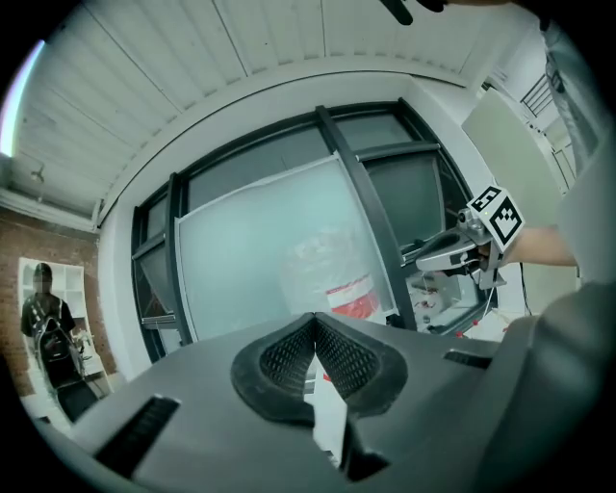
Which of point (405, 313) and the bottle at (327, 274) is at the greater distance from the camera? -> Ranking point (405, 313) and the bottle at (327, 274) by depth, the farther comes out as point (405, 313).
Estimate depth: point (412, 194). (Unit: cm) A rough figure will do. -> Point (412, 194) is at a depth of 103 cm.
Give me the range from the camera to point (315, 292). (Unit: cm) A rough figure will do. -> Relative to the camera, point (315, 292) sits at a depth of 32 cm.
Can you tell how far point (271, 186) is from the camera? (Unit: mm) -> Measured from the camera, point (271, 186) is 1086 mm away.
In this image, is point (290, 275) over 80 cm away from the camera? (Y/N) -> N
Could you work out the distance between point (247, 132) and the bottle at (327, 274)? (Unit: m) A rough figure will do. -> Measured point to point, point (247, 132) and the bottle at (327, 274) are 1.54 m apart.
